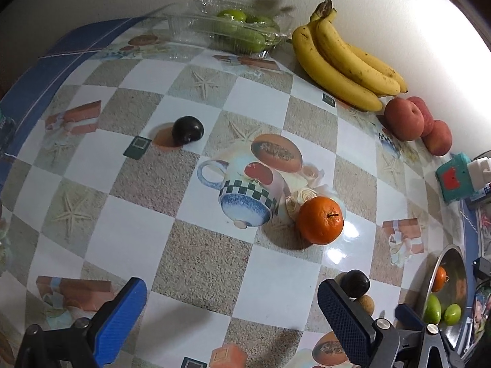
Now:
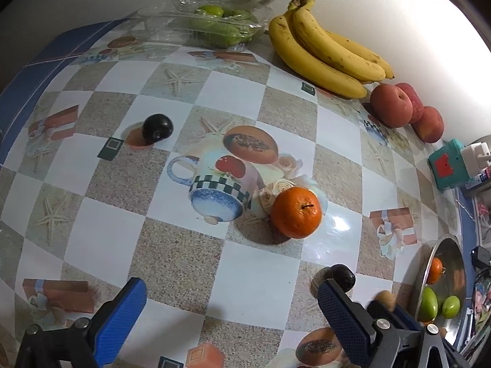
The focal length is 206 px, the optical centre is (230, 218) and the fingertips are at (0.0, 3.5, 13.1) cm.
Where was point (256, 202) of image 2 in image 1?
[283, 209]
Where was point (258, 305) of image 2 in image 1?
[281, 307]
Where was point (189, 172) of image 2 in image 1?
[219, 176]
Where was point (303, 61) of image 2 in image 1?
[324, 73]
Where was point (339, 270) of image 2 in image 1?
[355, 275]
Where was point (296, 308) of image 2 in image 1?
[315, 310]
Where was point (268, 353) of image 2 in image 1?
[288, 353]
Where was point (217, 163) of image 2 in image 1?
[246, 169]
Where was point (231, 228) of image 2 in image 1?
[259, 233]
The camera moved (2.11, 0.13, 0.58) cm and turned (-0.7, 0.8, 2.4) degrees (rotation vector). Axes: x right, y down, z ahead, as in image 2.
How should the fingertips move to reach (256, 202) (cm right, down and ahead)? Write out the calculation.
Same point in image 1: (283, 209)
Lens distortion: small
Corrected for the turn = (283, 209) rotated by (0.7, -0.8, -2.4) degrees = (280, 204)
Disparity in x = 280 − 256 = 24 px
Pixels from centre = 280 − 230 = 50 px
Depth = (focal length × move right − pixels from centre × move ahead) / disparity = (206 × 2.11 − 50 × 0.58) / 24 = (434.66 − 29) / 24 = 405.66 / 24 = 16.9 cm
Right of the camera = (x − centre x) × depth / focal length = (256 − 230) × 16.9 / 206 = 2.1 cm
Down from the camera = (y − centre y) × depth / focal length = (202 − 218) × 16.9 / 206 = -1.3 cm
Offset = (right, down, depth) − fingertips = (2.1, -1.3, 16.9) − (0.0, 3.5, 13.1) = (2.1, -4.8, 3.8) cm
Is that point where the fingertips would close? no
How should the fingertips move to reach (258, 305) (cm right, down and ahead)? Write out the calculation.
Same point in image 1: (281, 307)
Lens distortion: too large to triangulate
Depth ≈ 15.2 cm
Right of the camera ≈ 2.2 cm
Down from the camera ≈ 6.9 cm
Offset = (right, down, depth) − fingertips = (2.2, 6.9, 15.2) − (0.0, 3.5, 13.1) = (2.2, 3.4, 2.1) cm
Is that point where the fingertips would close? no
